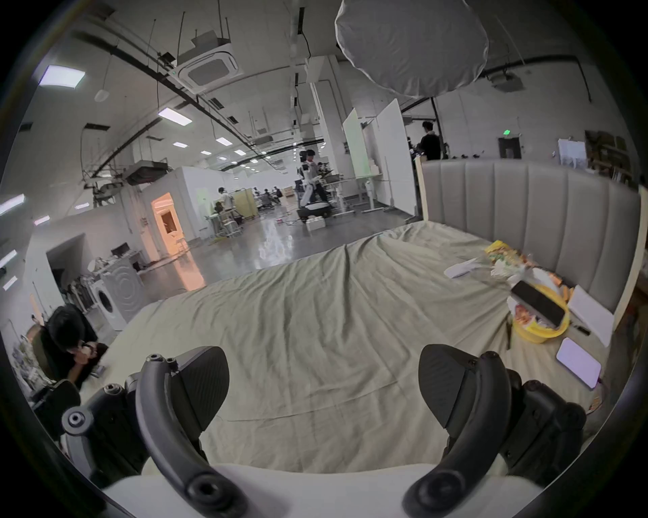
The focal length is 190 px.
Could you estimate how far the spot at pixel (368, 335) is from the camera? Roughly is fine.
About 43 centimetres from the camera.
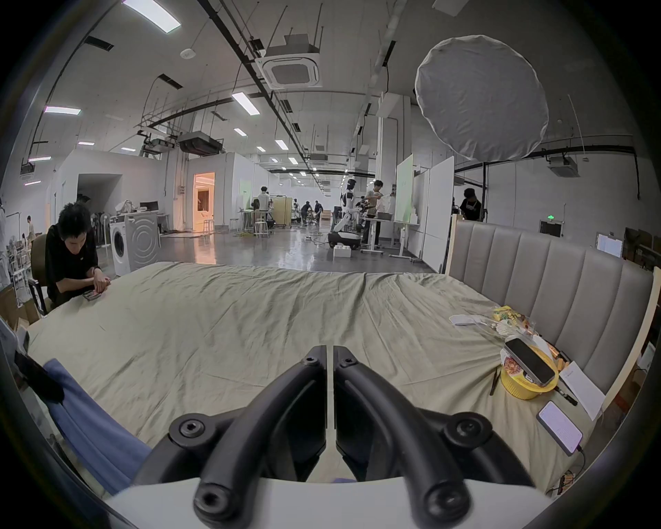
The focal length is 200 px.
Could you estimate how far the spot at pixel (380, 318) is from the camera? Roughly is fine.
About 60 centimetres from the camera.
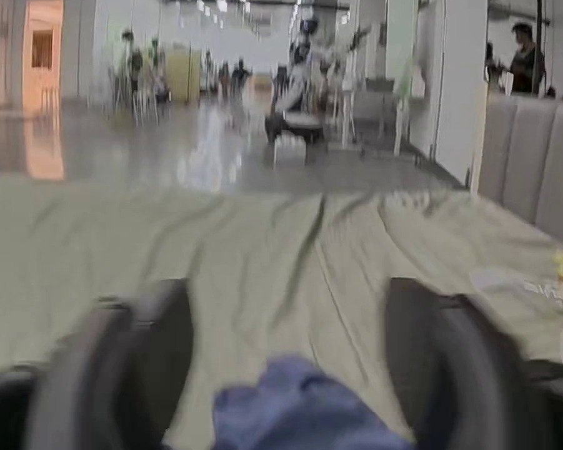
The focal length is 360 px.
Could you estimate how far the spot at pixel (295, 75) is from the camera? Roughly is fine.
About 392 centimetres from the camera.
